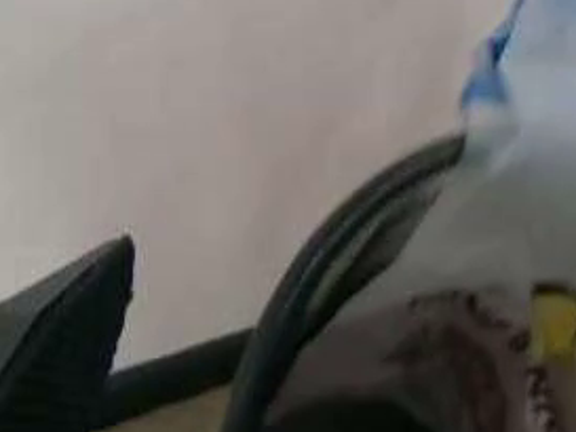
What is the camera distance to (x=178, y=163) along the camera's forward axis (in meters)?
0.453

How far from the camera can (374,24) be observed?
43.8 centimetres

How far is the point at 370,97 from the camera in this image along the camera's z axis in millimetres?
475

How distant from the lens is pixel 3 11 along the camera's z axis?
0.356 m

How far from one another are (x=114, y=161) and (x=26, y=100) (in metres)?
0.062

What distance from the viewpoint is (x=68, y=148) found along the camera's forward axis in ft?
1.374

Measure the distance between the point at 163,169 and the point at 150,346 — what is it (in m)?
0.151

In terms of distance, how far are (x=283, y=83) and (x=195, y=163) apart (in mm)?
71

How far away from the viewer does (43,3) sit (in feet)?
1.182

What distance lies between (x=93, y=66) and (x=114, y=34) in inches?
0.74

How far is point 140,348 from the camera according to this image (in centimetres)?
55.9

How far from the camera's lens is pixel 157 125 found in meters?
0.430

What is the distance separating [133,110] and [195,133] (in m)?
0.042

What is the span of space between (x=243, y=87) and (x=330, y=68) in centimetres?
5.8

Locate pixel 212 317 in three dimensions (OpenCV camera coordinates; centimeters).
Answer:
(-6.0, 6.3, 56.5)

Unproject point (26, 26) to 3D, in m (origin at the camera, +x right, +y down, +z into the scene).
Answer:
(-0.131, -0.072, 0.365)

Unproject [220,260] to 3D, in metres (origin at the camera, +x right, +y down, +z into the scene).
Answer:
(-0.049, 0.026, 0.526)

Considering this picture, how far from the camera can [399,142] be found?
1.688ft
